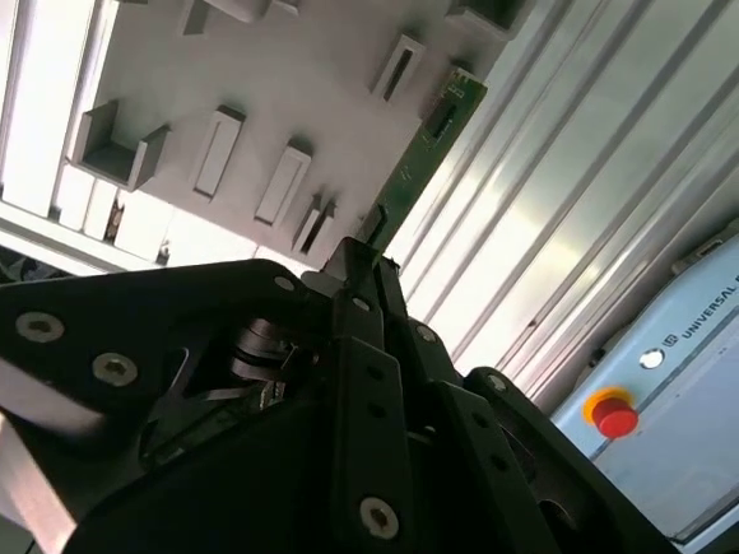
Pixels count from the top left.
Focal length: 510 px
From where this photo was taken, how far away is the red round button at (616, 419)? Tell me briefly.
The depth of the red round button at (616, 419) is 14.3 inches.
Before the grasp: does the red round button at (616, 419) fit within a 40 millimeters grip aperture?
Yes
